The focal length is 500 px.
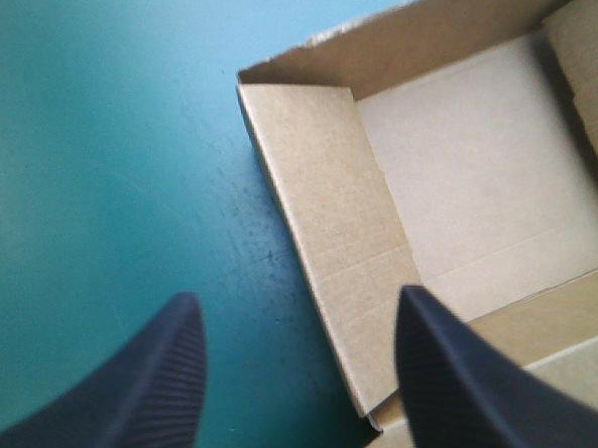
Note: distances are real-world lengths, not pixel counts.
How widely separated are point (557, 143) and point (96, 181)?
345mm

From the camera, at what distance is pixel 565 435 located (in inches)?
2.52

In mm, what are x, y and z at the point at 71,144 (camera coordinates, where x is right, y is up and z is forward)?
(-173, 61, 377)

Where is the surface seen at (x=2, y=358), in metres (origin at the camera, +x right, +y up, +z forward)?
(-0.206, -0.093, 0.354)

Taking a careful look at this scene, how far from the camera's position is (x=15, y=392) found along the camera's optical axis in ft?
1.15

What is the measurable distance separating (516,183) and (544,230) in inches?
1.49

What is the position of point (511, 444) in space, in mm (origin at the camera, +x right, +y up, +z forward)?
(25, -26, 62)

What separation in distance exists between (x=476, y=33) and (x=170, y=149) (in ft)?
0.76

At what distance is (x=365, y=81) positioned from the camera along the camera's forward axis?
0.33 meters

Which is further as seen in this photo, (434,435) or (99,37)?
(99,37)

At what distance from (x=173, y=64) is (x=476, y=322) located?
292 mm

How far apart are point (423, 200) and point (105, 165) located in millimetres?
239

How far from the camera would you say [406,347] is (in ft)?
0.35

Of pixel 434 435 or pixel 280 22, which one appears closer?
pixel 434 435

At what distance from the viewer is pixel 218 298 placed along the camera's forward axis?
360mm

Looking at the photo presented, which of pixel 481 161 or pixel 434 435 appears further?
pixel 481 161

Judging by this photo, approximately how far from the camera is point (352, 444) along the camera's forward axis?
1.129 feet

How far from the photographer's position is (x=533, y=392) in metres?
0.08

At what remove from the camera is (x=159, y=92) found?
38.3 centimetres

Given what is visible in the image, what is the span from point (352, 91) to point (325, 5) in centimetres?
10.1

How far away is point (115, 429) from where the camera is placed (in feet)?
0.22
